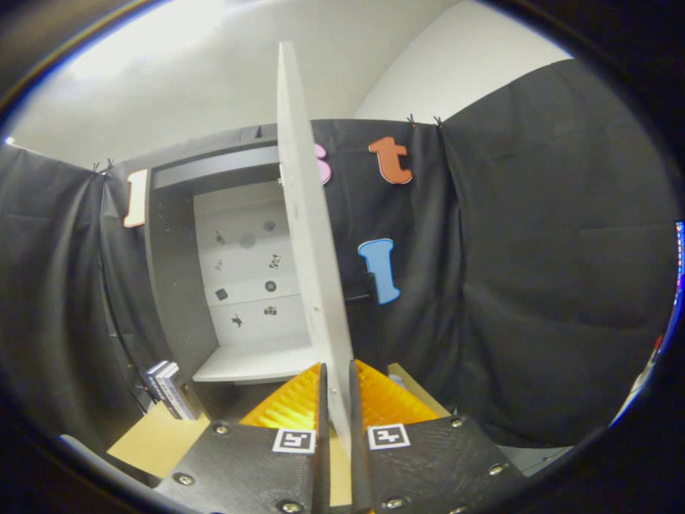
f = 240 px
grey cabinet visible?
yes

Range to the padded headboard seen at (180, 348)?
The camera can't see the padded headboard from here.

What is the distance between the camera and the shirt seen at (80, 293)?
I don't see the shirt anywhere in the frame.

